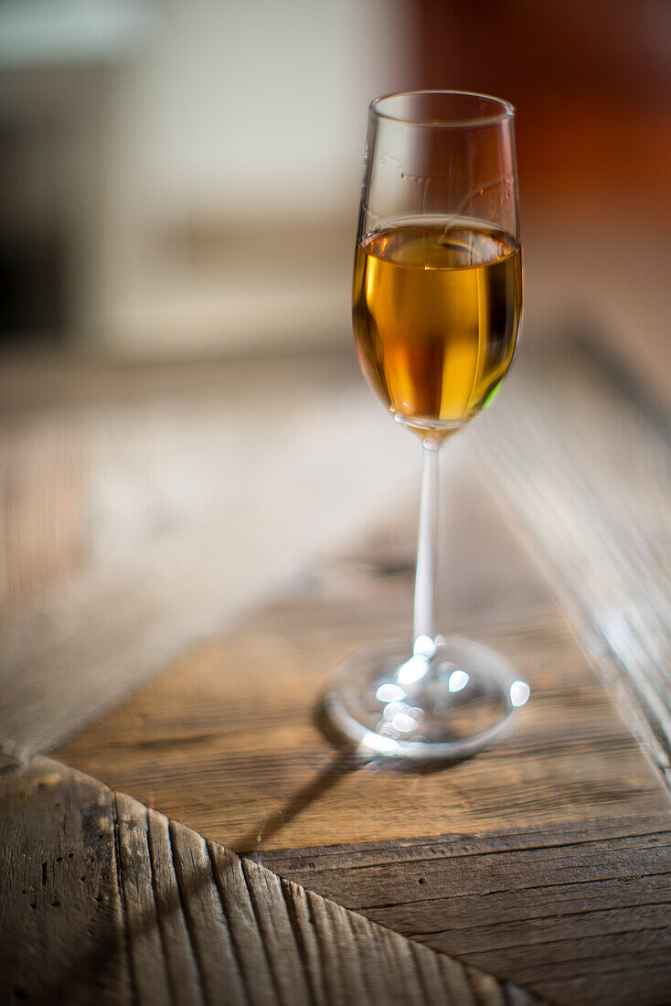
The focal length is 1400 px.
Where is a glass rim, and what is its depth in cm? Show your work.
Position in the image: (444, 123)
Opposite edges: (368, 107), (514, 112)
Size in the image = sqrt((514 - 368)^2 + (112 - 107)^2) = 146 px
Actual size ≈ 4.0 cm
Depth = focal length * actual size / size in the image = 1400 * 4.0 / 146 = 38.4 cm
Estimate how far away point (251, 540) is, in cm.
47.7
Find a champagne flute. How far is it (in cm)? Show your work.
Position in the image: (434, 388)
Opposite edges: (424, 760), (444, 90)
Size in the image = sqrt((444 - 424)^2 + (760 - 90)^2) = 670 px
Actual size ≈ 18.7 cm
Depth = focal length * actual size / size in the image = 1400 * 18.7 / 670 = 39.1 cm
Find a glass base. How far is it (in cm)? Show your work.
Position in the image: (424, 698)
Opposite edges: (324, 702), (527, 692)
Size in the image = sqrt((527 - 324)^2 + (702 - 692)^2) = 203 px
Actual size ≈ 6.0 cm
Depth = focal length * actual size / size in the image = 1400 * 6.0 / 203 = 41.4 cm
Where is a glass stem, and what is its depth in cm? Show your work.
Position in the image: (426, 544)
Opposite edges: (423, 635), (428, 438)
Size in the image = sqrt((428 - 423)^2 + (635 - 438)^2) = 197 px
Actual size ≈ 5.8 cm
Depth = focal length * actual size / size in the image = 1400 * 5.8 / 197 = 41.2 cm
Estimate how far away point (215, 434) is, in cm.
54.1
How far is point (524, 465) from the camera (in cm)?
52.0
